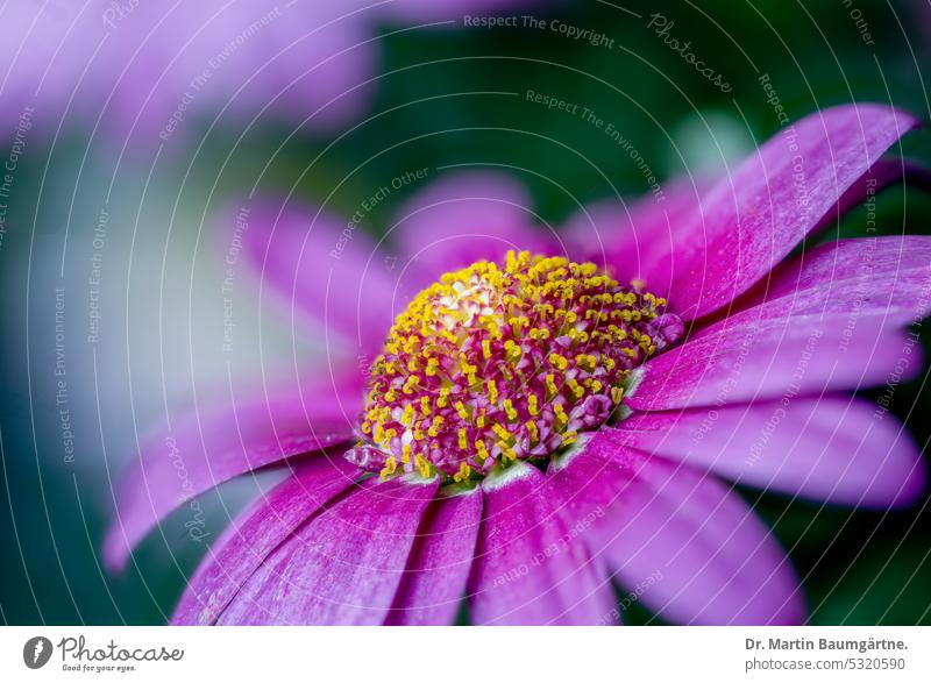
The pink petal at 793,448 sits 6.3 cm from the camera.
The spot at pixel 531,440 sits 6.3 cm from the camera.
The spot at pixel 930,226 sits 6.8 cm from the camera.
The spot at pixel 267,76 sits 7.1 cm from the camera.
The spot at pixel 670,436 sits 6.3 cm from the camera.
